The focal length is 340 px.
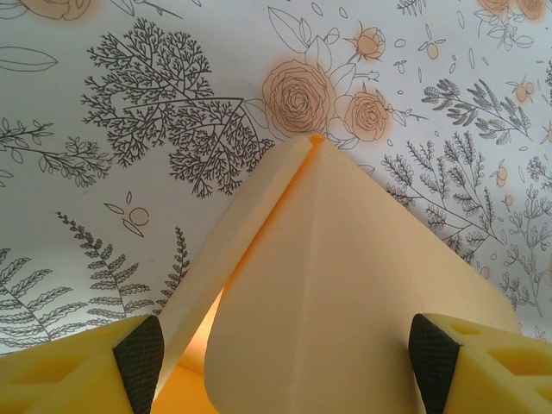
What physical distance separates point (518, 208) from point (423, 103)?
0.115 meters

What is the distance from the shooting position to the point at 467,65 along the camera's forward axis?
0.212m

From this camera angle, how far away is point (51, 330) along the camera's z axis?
124 mm

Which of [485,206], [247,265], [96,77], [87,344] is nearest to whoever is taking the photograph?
[87,344]

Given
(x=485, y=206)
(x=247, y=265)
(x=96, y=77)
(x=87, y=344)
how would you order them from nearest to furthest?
(x=87, y=344), (x=247, y=265), (x=96, y=77), (x=485, y=206)

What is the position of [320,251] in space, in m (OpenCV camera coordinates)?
(0.011, 0.012, 0.093)

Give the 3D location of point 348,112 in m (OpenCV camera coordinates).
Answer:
(0.037, -0.050, 0.176)

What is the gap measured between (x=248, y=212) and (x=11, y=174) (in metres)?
0.085

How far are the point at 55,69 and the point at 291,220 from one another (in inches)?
4.06

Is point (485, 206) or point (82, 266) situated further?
point (485, 206)

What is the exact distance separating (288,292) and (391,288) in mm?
33

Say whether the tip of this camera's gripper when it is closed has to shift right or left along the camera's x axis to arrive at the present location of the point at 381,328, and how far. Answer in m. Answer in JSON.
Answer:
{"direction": "right", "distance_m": 0.026}

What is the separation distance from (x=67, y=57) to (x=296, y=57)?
0.096 m

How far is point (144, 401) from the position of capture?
0.273ft

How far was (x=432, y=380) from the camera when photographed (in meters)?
0.081

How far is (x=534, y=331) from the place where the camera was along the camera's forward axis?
0.830ft

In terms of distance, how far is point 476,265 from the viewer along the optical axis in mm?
222

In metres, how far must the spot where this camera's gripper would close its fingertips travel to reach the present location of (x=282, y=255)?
0.021

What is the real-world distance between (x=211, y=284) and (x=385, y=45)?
6.29 inches

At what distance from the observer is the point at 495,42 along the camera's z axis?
22.3cm

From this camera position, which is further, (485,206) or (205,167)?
(485,206)

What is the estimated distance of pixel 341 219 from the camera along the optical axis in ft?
0.340

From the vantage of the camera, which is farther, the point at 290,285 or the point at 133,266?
the point at 133,266

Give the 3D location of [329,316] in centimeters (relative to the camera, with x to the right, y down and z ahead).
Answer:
(1.3, 2.7, 8.4)

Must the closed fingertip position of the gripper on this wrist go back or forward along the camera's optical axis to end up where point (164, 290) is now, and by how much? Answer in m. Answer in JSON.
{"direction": "forward", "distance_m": 0.046}

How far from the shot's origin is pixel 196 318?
4.14 inches

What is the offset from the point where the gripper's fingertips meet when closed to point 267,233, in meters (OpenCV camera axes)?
(-0.005, -0.026, 0.011)
